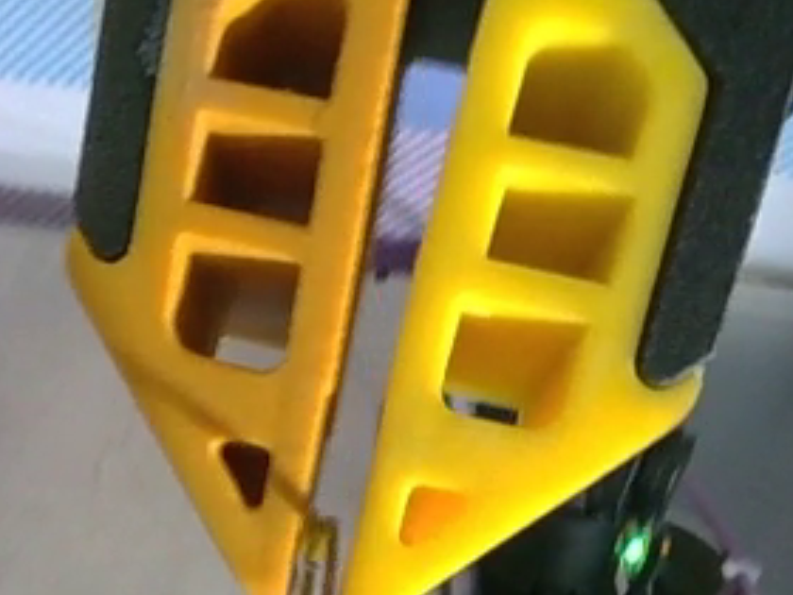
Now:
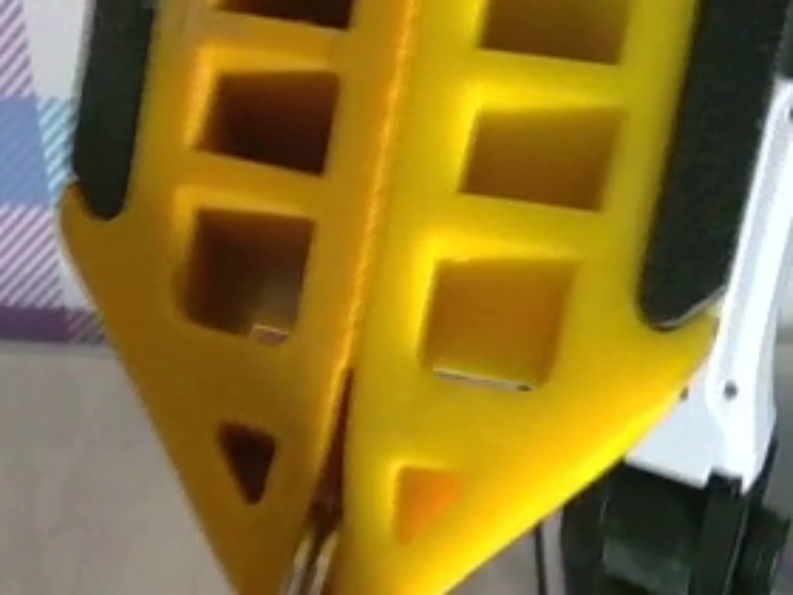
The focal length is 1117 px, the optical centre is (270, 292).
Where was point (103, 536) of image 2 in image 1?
[7, 413]
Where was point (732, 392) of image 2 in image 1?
hidden
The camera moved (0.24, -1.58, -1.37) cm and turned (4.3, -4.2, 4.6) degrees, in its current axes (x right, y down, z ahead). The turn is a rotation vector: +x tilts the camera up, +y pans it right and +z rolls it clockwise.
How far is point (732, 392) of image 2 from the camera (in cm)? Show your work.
Match in image 1: hidden, so can't triangulate
Depth by eye ≈ 43.4 cm
